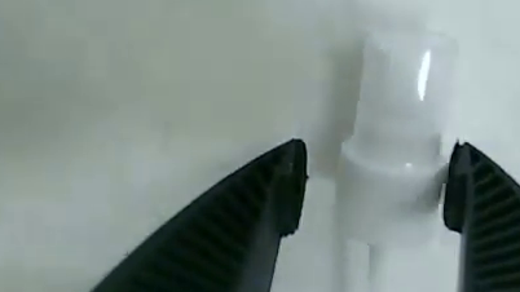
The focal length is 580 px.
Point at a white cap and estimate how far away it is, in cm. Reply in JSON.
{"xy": [391, 175], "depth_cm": 12.6}
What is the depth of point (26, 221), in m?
0.15
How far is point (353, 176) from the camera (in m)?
0.13
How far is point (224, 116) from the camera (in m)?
0.14
